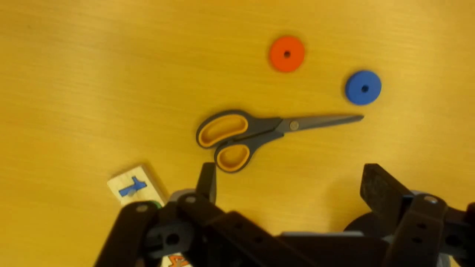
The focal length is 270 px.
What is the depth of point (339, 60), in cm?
30.1
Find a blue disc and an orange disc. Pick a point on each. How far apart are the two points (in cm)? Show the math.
Blue disc: pixel (363, 83), depth ≈ 29.9 cm
Orange disc: pixel (287, 50), depth ≈ 29.2 cm
Difference across the image ≈ 9.2 cm
Depth difference = 29.9 − 29.2 = 0.7 cm
Straight-line distance = √(difference across the image² + depth difference²) = √(9.2² + 0.7²) = 9.2 cm
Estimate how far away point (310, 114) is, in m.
0.322
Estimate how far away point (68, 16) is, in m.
0.298
